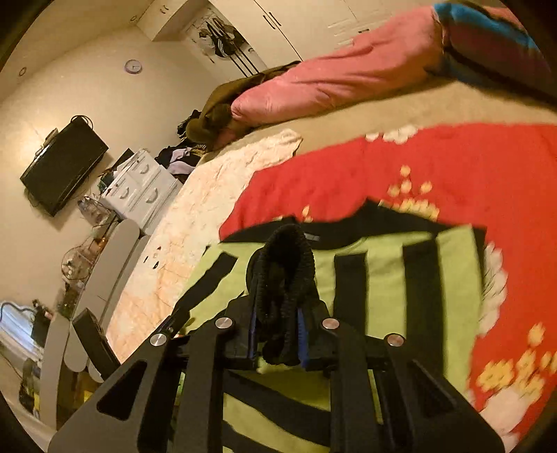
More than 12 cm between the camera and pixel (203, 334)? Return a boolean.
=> false
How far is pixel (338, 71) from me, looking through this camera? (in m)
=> 0.513 m
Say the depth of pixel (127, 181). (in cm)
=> 131.9 cm
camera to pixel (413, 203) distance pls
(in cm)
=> 24.7 cm
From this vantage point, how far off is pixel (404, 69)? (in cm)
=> 39.0 cm
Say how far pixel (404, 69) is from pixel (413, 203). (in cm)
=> 46.9 cm
